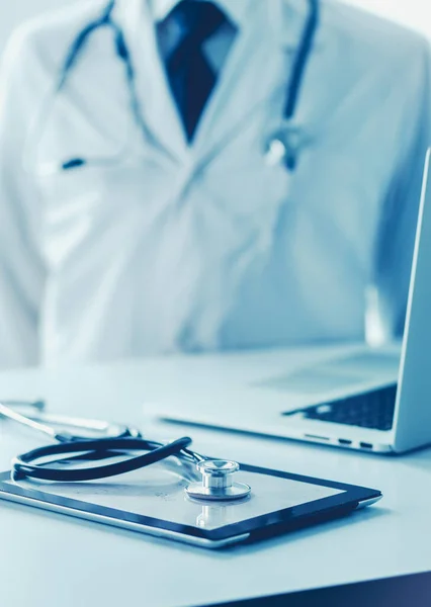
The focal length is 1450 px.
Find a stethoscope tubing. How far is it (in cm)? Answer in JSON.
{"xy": [97, 448], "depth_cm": 112.6}
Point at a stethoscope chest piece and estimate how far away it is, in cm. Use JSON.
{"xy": [218, 482], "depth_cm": 101.5}
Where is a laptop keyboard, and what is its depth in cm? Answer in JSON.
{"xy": [359, 410], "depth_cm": 131.7}
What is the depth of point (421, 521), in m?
1.015
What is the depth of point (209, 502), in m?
1.001
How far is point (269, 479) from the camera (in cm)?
106.6
